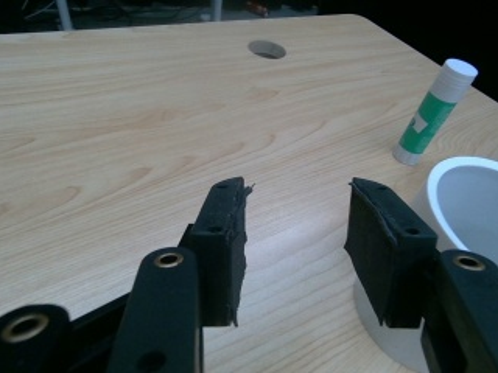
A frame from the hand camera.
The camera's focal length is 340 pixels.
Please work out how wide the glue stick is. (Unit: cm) Approximately 2.3 cm.
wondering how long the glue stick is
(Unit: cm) Approximately 9.8 cm.
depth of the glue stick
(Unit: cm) Approximately 26.2 cm.
